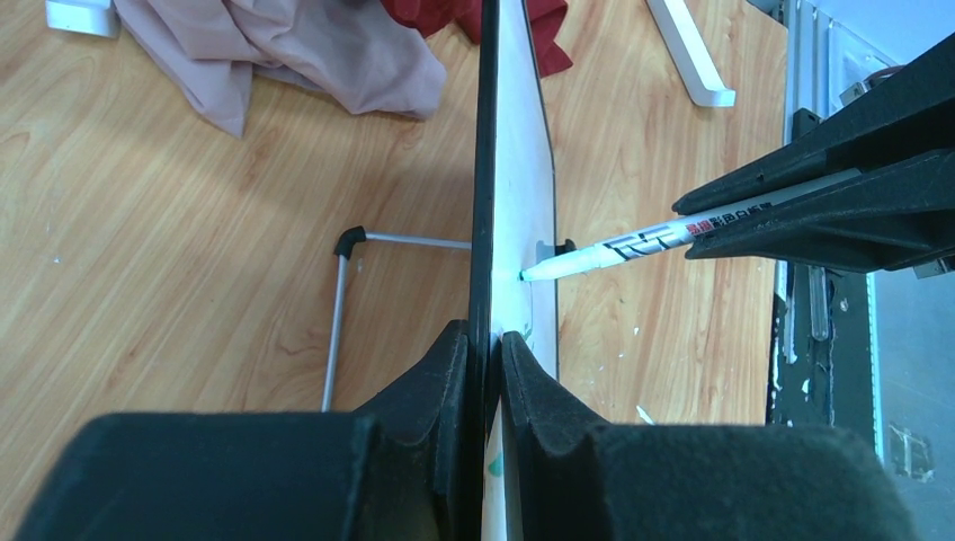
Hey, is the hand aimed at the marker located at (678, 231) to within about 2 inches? nope
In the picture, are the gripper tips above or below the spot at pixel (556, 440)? above
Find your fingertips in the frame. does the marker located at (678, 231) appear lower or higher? higher
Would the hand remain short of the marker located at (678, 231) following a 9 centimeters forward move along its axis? nope
